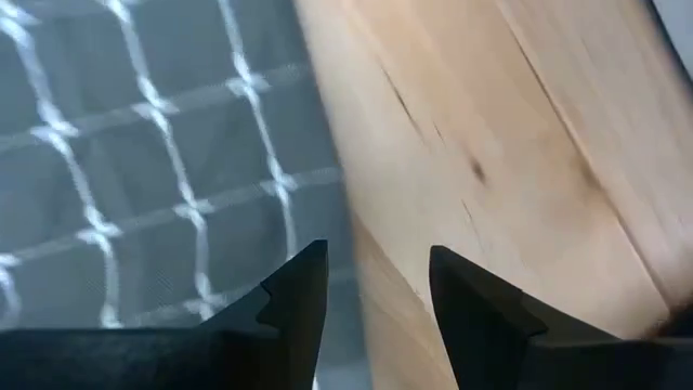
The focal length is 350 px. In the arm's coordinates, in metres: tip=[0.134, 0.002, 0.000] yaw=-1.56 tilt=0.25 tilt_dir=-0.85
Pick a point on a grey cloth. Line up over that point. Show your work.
Grey cloth: at (171, 189)
Going straight down, the gripper lands at: (374, 245)
Offset right in the picture ≈ -0.064 m
Offset up in the picture ≈ 0.022 m
Picture right, in the arm's axes = (cos(yaw), sin(yaw)) = (cos(-1.56), sin(-1.56)) = (0.011, -1.000)
Picture up, in the arm's axes = (-sin(yaw), cos(yaw)) = (1.000, 0.011)
Move = offset right × picture right + offset up × picture up = -0.064 × (0.011, -1.000) + 0.022 × (1.000, 0.011) = (0.021, 0.064) m
New position = tip + move = (0.134, 0.002) + (0.021, 0.064) = (0.155, 0.066) m
Length of the move = √(0.021² + 0.064²) = 0.067 m
Already lined up (within 0.02 m)? 0.067 ≥ 0.02, so no
